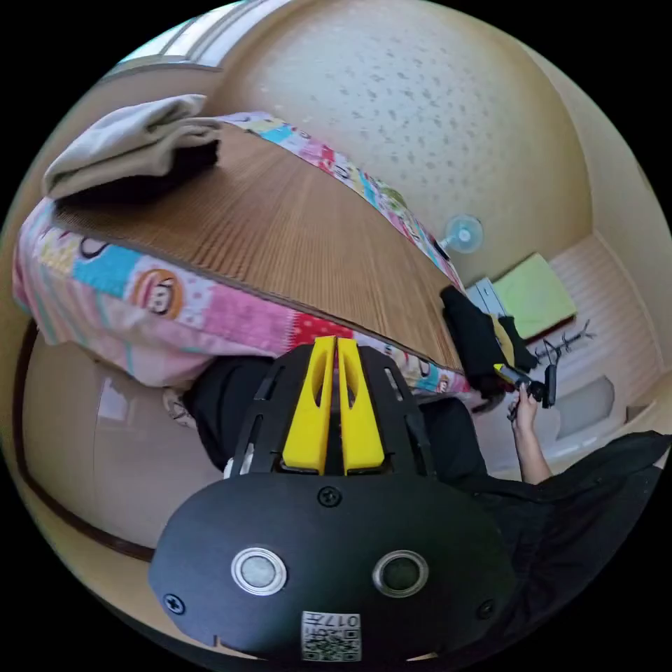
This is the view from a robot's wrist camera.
**Question:** Does the gap between the lens and the point at (486,197) exceed 78 cm?
**Answer:** yep

**Question:** Give me the depth of the point at (484,386).
**Answer:** Around 59.4 cm.

**Question:** which is nearer, the point at (357,165) or the point at (437,350)
**Answer:** The point at (437,350) is closer.

**Question:** Tell me how far into the scene the point at (460,204) sits, measured from the camera.
**Answer:** Roughly 128.6 cm from the viewpoint.

**Question:** Tell me: the point at (385,181) or the point at (437,211), which is nearer the camera?
**Answer:** The point at (385,181), it seems.

**Question:** How far is it from the point at (484,386) over to the point at (437,350)?
**Answer:** About 30.3 cm apart.

